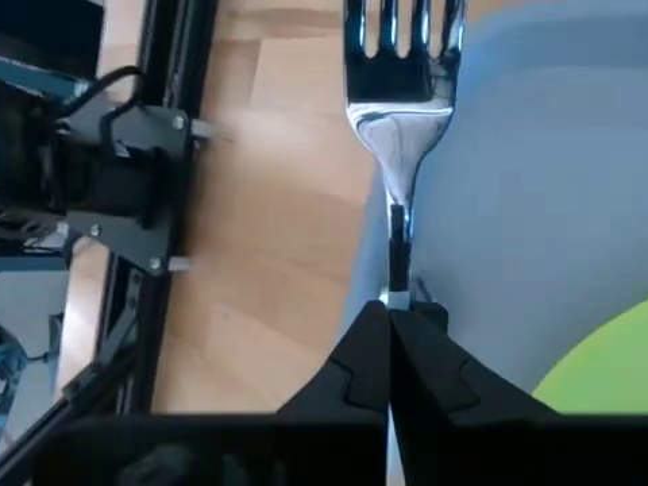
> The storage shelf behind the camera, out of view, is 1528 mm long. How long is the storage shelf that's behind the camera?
1528 mm
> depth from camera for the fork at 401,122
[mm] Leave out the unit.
102
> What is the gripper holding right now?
It is holding a shiny metal fork by its handle.
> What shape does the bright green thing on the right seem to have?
It has a rounded, curved edge, like part of a circle.
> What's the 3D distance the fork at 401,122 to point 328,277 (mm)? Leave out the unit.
173
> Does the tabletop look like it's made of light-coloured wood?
Yes, it does.
